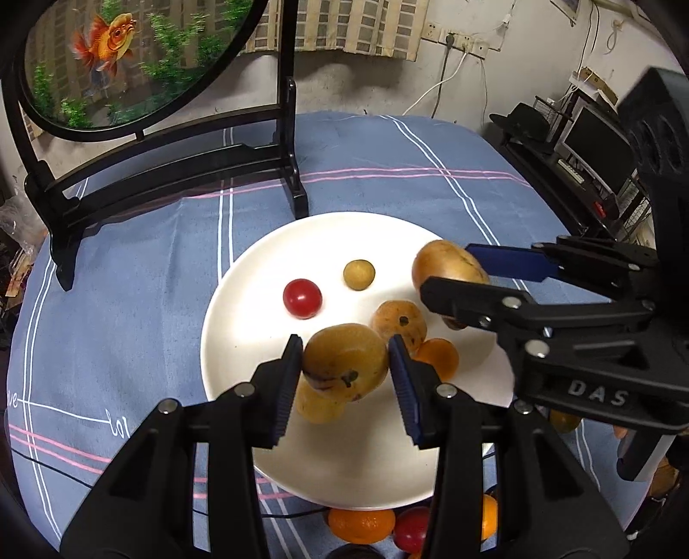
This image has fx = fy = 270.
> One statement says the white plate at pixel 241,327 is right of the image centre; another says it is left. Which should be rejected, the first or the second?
the first
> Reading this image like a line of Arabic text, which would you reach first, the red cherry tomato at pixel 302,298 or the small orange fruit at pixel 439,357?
the small orange fruit
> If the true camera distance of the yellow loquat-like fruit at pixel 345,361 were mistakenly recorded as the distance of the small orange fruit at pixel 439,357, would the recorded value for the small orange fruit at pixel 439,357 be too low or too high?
too low
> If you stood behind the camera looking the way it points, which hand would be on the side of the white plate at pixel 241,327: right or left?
left
